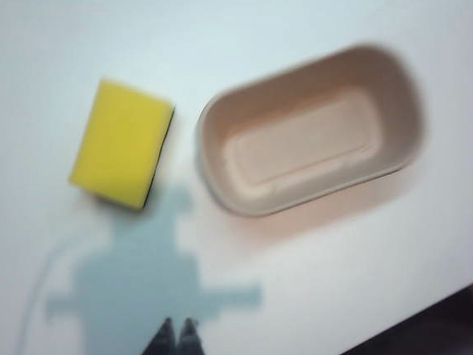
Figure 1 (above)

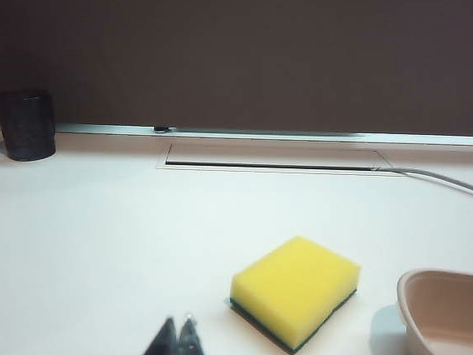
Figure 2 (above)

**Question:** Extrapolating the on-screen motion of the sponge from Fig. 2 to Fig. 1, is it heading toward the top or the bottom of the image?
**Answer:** the top

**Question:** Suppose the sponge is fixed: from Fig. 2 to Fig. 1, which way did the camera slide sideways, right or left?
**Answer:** right

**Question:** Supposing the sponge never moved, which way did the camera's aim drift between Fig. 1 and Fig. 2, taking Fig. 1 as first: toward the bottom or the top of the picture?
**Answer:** the top

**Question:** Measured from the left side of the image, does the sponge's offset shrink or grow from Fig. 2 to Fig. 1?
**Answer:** shrink

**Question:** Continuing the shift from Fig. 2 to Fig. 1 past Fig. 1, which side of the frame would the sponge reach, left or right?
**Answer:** left

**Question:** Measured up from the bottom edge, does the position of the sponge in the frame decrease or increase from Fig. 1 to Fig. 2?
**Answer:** decrease

